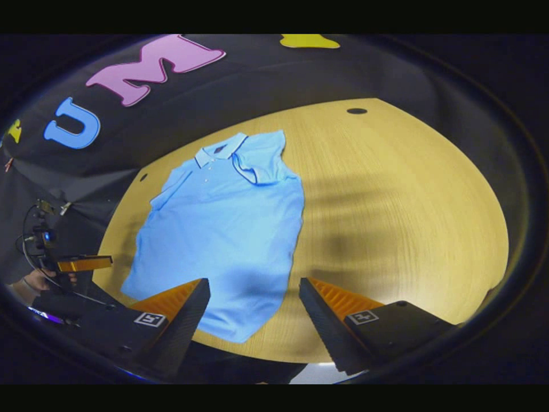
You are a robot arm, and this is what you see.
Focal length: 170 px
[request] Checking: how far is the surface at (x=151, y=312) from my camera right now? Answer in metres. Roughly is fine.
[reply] It's roughly 0.06 metres from the lens.
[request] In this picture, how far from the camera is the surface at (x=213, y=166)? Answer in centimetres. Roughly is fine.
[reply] Depth: 42 centimetres.
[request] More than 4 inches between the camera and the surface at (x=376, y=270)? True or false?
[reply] true
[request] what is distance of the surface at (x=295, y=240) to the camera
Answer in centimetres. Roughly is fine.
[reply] The surface at (x=295, y=240) sits about 24 centimetres away.
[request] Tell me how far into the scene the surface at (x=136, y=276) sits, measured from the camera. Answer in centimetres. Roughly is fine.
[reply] Approximately 28 centimetres.
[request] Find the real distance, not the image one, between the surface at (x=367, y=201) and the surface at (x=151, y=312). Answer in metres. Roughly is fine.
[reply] Close to 0.29 metres.
